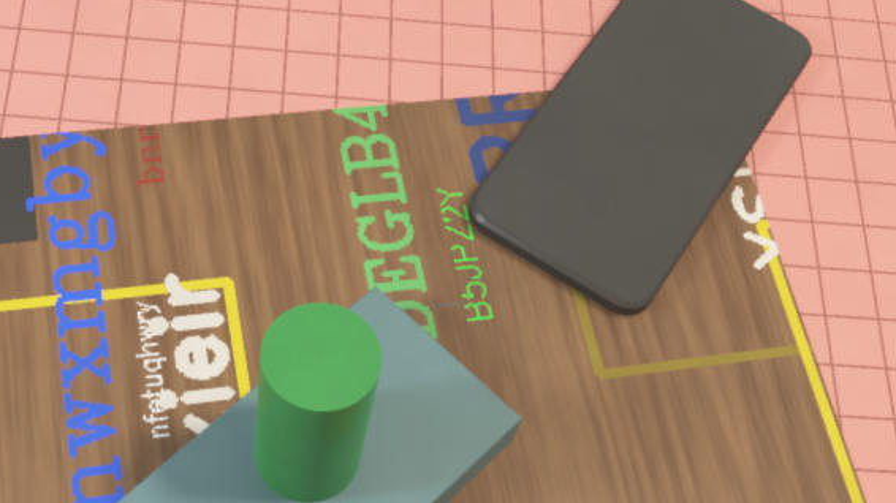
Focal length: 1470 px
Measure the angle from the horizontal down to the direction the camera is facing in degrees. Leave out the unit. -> 58
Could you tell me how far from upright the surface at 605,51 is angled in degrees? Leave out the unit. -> 90
